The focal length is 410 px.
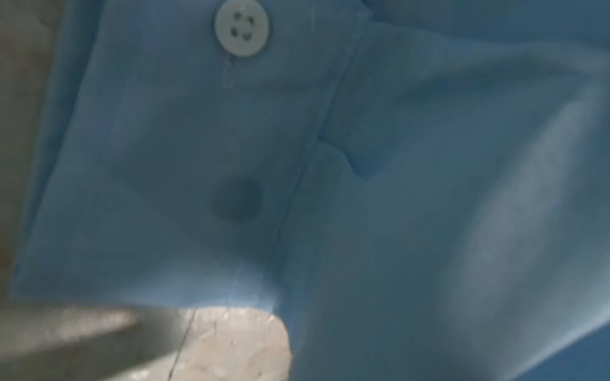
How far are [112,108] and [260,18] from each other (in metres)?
0.033

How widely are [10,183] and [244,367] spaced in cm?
7.2

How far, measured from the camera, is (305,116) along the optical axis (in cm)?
9.6

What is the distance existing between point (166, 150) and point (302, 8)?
40mm

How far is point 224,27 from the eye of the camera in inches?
3.31

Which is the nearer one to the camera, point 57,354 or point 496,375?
point 496,375

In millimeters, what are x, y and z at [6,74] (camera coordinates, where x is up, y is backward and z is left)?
(20, -78, 52)

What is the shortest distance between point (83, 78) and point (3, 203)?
1.04 inches

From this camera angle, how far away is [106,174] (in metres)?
0.087

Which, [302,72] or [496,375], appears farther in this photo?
[302,72]

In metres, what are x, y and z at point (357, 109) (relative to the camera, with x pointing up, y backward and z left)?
(0.018, -0.094, -0.012)

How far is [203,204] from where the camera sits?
3.75 inches

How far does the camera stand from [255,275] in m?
0.106

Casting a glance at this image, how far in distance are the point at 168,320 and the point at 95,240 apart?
0.087ft

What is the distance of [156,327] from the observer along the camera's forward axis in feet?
0.341

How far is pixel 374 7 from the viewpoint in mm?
92

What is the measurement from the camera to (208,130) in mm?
91

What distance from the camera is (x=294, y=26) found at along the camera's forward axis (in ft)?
0.289

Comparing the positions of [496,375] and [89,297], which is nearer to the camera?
[496,375]

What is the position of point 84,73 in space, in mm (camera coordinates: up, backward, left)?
(21, -80, 40)

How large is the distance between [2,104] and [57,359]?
0.170ft
